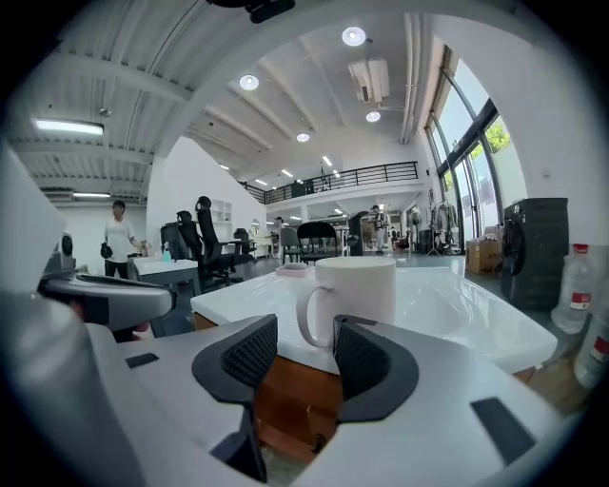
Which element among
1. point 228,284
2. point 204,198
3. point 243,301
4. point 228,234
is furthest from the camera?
point 228,234

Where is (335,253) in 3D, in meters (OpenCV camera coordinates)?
(0.335, 0.107, 1.604)

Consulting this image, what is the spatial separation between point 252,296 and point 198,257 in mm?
1908

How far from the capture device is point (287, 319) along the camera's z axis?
0.671ft

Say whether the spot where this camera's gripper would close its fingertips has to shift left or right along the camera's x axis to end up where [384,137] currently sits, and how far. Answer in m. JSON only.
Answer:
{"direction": "right", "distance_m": 3.212}

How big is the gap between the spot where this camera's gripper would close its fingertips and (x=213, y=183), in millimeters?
4329

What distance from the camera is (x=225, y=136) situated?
4.860 metres

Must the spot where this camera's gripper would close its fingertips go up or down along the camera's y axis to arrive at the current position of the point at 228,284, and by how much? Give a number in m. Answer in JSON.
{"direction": "down", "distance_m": 0.438}

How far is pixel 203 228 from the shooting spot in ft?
4.472

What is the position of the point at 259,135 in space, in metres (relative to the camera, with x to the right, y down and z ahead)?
(-2.118, -4.941, 5.443)

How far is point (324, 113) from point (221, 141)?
177.63 inches

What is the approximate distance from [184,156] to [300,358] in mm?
4075

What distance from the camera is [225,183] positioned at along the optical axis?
364.1cm

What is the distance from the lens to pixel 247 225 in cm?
457.5

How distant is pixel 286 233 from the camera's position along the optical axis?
197.7 centimetres

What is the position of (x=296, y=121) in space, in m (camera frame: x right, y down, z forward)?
(-0.395, -5.111, 4.886)

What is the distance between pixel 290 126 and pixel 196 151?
4252mm

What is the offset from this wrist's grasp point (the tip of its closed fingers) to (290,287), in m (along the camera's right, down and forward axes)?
(-0.032, 0.058, 0.247)

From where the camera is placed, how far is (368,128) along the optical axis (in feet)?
15.489

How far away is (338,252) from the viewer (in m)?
1.533

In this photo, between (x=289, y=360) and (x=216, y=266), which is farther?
(x=216, y=266)

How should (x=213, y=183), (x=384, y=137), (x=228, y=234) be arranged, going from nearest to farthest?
(x=213, y=183)
(x=228, y=234)
(x=384, y=137)

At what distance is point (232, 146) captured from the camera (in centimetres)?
554.1

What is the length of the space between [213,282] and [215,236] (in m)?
0.606

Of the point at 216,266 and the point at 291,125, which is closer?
the point at 216,266

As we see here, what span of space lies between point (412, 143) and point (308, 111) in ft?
14.013
